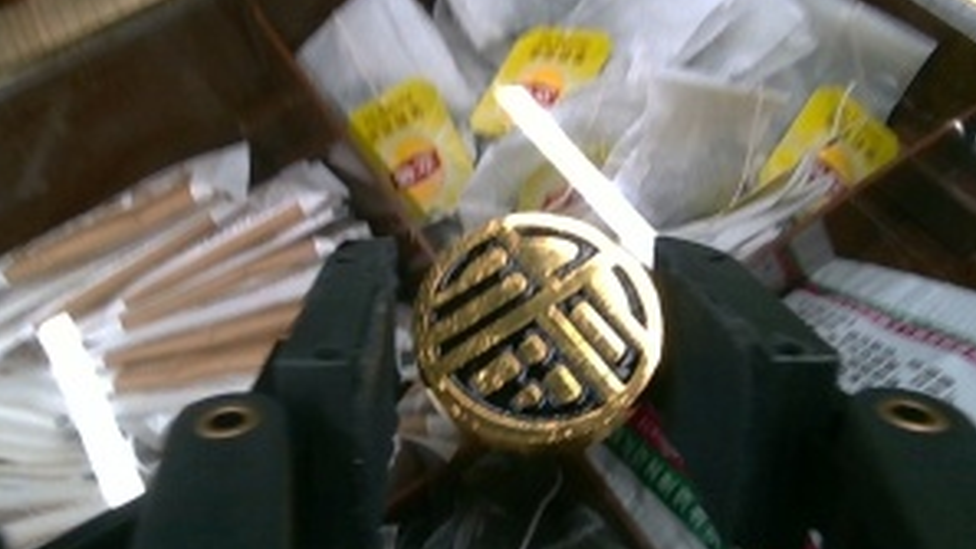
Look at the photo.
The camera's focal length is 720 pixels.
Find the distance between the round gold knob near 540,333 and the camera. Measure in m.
0.088 m
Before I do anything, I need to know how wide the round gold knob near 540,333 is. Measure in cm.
3.0 cm
